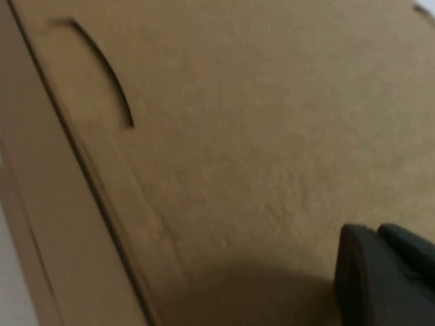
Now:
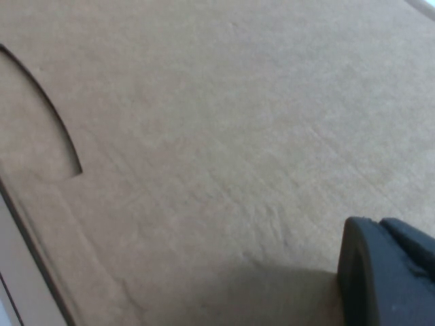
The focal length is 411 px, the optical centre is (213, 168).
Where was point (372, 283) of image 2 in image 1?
on the gripper
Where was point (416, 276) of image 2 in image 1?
on the gripper
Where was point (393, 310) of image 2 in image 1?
on the gripper
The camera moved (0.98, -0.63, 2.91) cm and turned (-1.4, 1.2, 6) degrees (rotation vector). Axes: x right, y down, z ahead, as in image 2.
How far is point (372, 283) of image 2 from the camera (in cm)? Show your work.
Match in image 1: it moves with the camera, so can't triangulate
Depth by eye ≈ 8.5 cm
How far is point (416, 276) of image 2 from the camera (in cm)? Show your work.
Match in image 1: it moves with the camera, so can't triangulate
Depth by eye ≈ 8.8 cm
